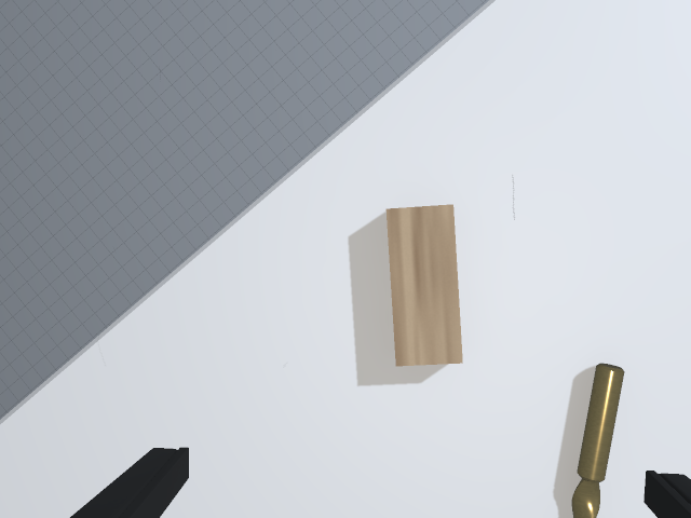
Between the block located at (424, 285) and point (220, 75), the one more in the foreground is the block located at (424, 285).
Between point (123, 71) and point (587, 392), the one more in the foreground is point (587, 392).
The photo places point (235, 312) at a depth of 25.7cm.
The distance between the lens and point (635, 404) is 24.3cm.
